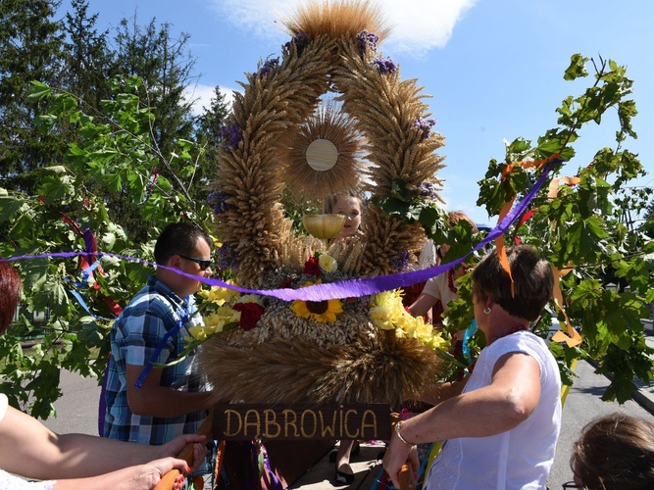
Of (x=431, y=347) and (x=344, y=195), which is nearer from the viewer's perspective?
(x=431, y=347)

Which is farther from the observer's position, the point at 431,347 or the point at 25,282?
the point at 25,282

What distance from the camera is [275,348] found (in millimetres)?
2045

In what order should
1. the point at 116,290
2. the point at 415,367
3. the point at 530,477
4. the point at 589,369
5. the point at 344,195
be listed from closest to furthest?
the point at 530,477 < the point at 415,367 < the point at 344,195 < the point at 116,290 < the point at 589,369

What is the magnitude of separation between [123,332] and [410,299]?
1.80 m

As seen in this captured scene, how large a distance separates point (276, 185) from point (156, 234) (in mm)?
1975

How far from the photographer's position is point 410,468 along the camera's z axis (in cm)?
212

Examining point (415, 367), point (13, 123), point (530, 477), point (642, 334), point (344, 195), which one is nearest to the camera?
point (530, 477)

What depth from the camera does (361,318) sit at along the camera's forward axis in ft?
6.97

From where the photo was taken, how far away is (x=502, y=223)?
77.5 inches

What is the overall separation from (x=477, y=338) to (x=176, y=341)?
1.30m

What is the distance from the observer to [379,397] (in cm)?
199

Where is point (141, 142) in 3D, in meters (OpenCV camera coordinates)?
(-1.21, -0.67, 3.91)

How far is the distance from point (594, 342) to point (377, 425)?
0.89 meters

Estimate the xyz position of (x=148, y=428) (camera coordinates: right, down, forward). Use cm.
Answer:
(-78, 80, 262)

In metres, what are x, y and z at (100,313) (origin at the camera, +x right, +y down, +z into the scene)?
(-1.37, 0.41, 3.63)

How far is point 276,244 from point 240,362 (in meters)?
0.51

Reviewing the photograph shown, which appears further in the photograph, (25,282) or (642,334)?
(25,282)

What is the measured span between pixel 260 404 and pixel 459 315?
1014 millimetres

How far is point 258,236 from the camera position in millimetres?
2308

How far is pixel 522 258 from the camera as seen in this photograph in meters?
1.85

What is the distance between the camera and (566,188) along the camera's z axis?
6.93 ft

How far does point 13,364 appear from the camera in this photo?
378cm
